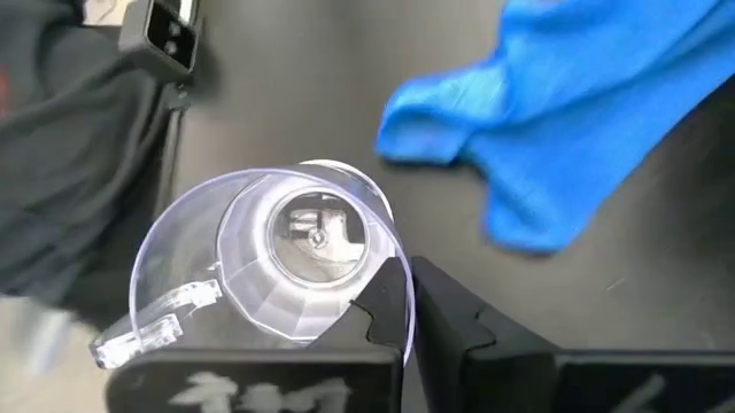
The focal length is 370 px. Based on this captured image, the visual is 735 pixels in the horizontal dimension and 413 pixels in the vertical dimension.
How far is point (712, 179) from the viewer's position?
0.600ft

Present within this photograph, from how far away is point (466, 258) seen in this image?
0.677ft

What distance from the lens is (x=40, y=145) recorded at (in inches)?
18.60

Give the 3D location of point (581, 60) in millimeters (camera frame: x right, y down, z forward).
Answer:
(110, -76, 189)

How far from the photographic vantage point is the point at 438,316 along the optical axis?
72 mm

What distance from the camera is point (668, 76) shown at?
0.19 metres

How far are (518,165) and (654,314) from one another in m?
0.10

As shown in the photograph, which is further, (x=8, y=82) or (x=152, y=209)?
(x=152, y=209)

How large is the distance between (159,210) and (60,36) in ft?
1.30

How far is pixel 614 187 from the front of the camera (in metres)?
0.19

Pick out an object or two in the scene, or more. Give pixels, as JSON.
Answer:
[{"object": "clear cup", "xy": [270, 264]}]

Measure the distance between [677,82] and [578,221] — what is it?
0.293ft

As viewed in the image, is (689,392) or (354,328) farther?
(354,328)

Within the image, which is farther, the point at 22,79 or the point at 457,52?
the point at 22,79

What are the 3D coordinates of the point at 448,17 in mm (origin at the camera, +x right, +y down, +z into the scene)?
(54, -128, 250)

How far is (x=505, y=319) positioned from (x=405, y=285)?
2.4 cm

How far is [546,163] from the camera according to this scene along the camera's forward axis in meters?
0.18

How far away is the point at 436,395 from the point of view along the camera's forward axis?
7.6 cm
